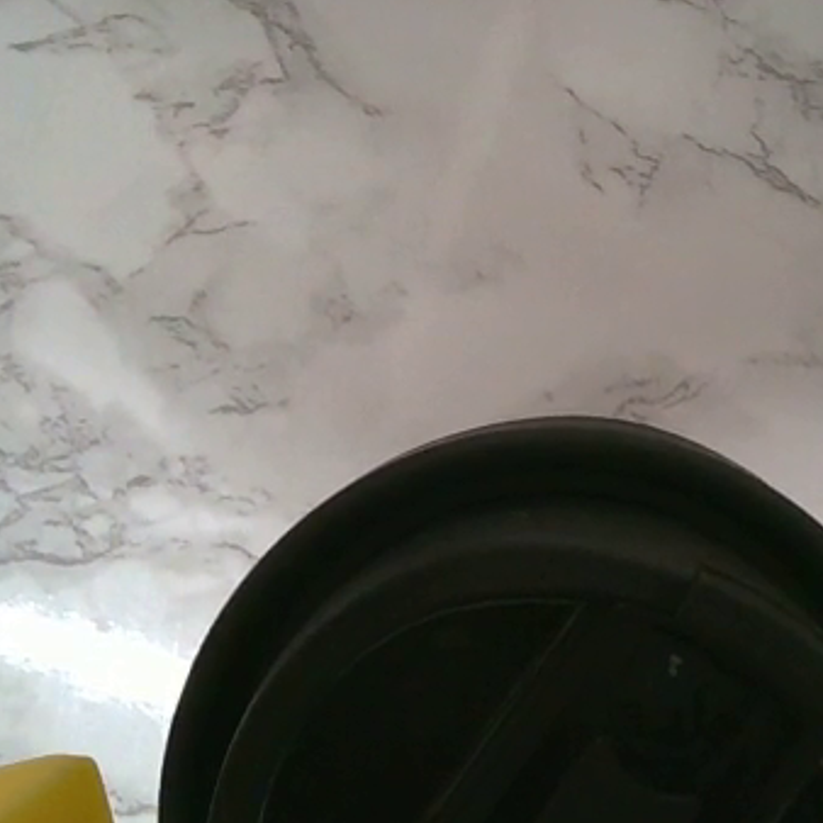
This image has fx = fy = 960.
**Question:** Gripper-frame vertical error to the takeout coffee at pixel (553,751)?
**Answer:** Up: 0.6 centimetres.

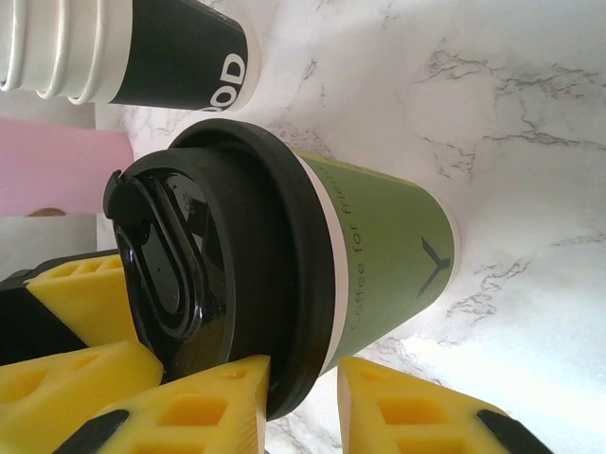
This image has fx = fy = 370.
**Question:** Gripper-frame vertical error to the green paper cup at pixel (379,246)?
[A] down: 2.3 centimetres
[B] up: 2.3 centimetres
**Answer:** B

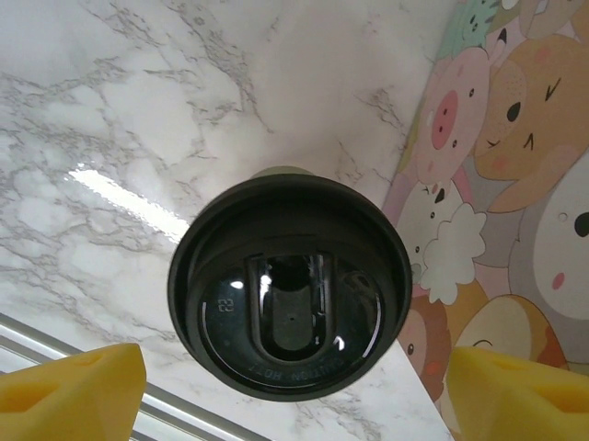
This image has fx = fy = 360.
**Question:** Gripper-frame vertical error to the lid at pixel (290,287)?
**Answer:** Up: 0.6 centimetres.

